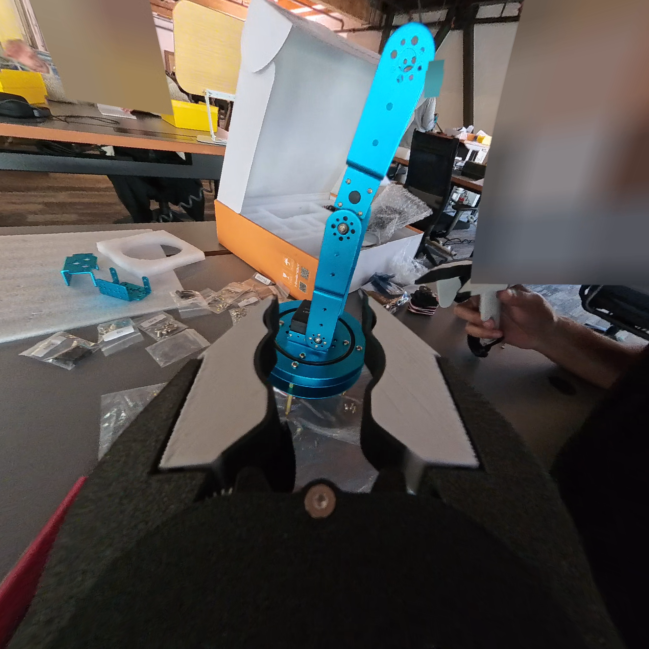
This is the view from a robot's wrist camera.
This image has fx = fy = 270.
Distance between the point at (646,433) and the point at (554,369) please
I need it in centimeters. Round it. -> 23 cm
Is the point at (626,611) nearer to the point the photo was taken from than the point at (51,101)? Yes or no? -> yes
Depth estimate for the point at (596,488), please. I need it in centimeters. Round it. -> 25 cm
